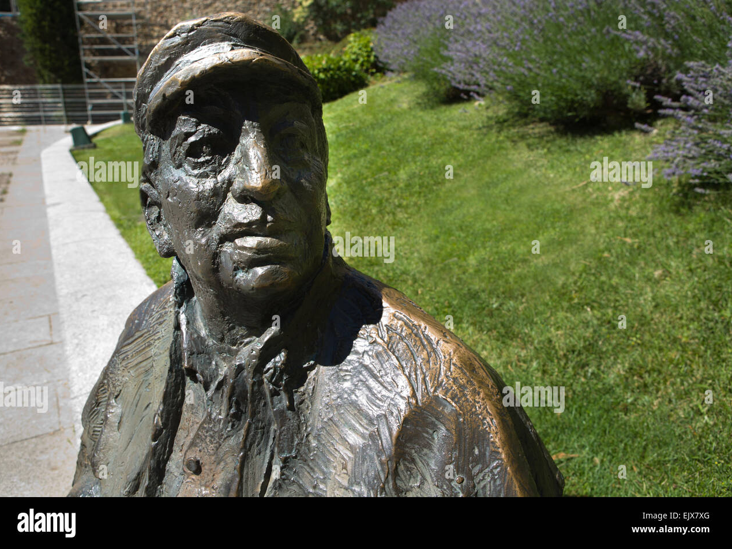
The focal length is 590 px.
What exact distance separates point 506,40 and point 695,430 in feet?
18.2

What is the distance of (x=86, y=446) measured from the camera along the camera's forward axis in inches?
78.3

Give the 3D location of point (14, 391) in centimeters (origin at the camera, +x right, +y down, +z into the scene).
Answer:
(-248, 83, 411)

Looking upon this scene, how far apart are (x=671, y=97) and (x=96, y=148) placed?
1221cm

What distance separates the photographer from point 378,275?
5235 millimetres

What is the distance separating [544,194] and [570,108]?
161cm

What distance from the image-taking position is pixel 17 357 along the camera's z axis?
4.55m

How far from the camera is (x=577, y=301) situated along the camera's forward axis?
434cm

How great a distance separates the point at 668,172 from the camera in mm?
4792

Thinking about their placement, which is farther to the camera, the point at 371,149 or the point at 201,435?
the point at 371,149

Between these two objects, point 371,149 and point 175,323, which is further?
point 371,149

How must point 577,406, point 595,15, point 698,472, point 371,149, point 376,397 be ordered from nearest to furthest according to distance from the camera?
1. point 376,397
2. point 698,472
3. point 577,406
4. point 595,15
5. point 371,149

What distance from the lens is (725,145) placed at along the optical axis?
4368 mm

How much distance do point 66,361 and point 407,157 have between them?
15.4 feet

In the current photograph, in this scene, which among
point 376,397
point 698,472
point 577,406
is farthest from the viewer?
point 577,406

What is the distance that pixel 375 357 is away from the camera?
4.88ft

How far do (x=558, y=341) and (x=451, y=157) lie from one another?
3.73 m

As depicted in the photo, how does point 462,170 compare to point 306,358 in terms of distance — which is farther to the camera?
point 462,170

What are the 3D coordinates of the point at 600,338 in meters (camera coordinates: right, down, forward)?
(1.57, 0.43, 3.93)

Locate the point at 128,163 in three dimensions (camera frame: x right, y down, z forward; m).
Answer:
(-4.54, -2.12, 11.17)

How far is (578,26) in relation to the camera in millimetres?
6562

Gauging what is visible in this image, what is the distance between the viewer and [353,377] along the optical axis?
4.87 feet

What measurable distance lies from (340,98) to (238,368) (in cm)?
1107
